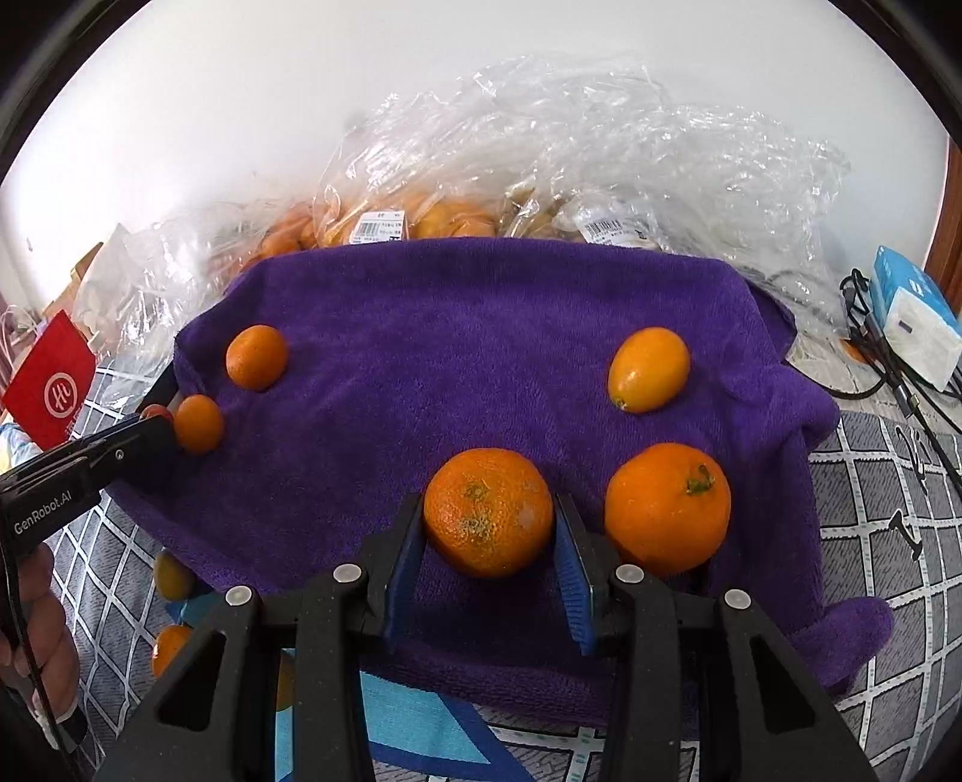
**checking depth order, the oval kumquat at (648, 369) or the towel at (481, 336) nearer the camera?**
the oval kumquat

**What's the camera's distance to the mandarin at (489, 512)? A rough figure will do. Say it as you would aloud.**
four inches

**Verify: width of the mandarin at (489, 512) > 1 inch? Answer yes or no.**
yes

